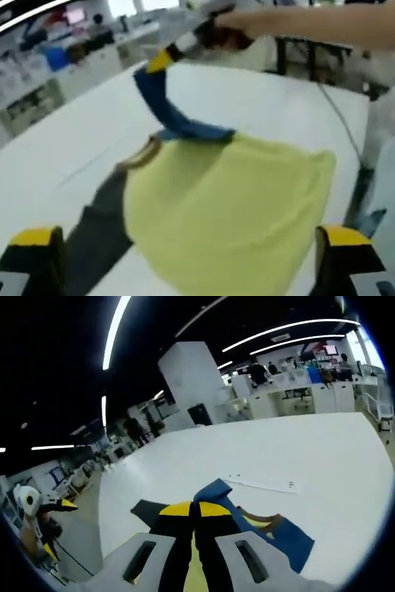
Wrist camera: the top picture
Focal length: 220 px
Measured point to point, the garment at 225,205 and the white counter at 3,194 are 68.2 cm apart.
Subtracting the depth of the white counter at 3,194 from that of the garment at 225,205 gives -12.2 cm.
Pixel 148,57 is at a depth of 224.2 cm.
